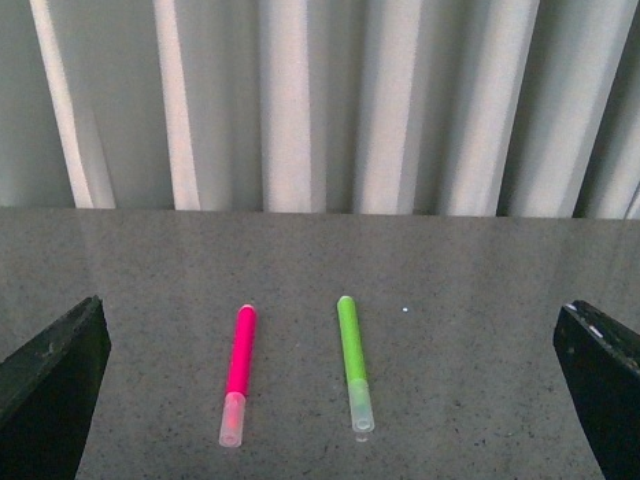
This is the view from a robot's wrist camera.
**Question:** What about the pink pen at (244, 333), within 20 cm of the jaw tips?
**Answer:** no

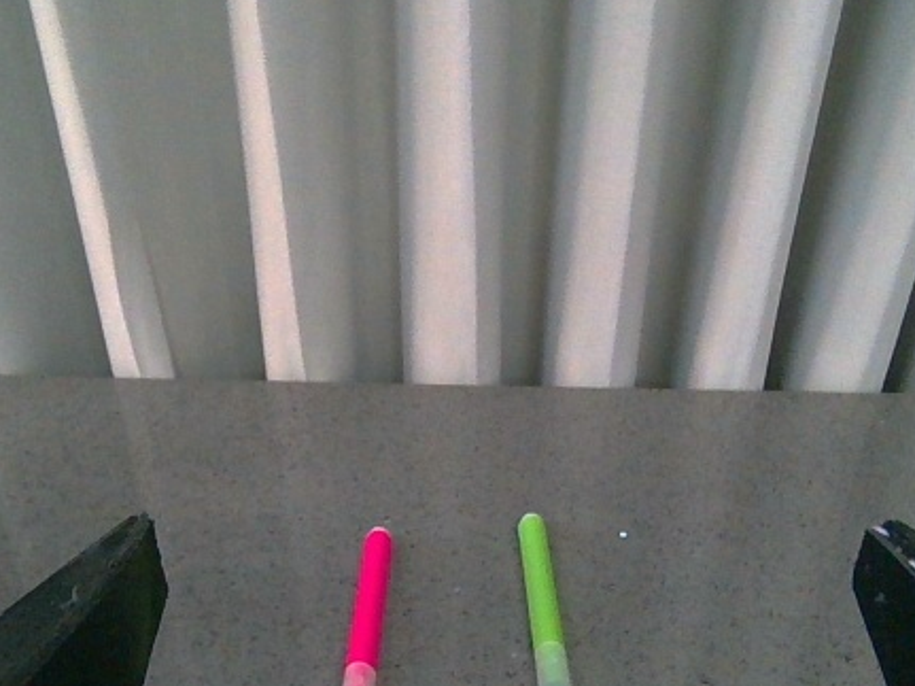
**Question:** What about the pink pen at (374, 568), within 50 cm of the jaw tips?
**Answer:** yes

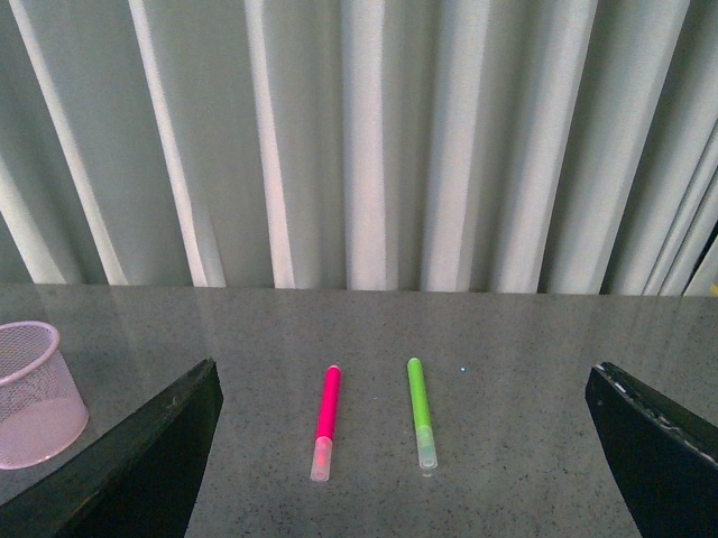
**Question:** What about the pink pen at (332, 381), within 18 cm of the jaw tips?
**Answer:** no

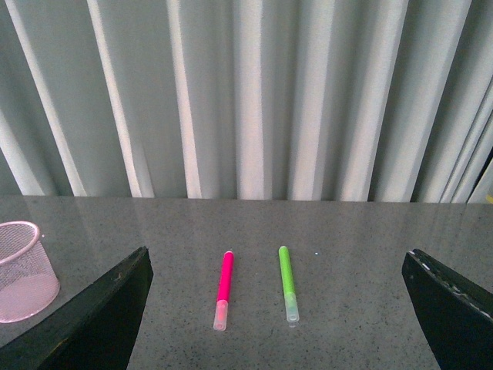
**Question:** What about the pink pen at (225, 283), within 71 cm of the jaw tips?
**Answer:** yes

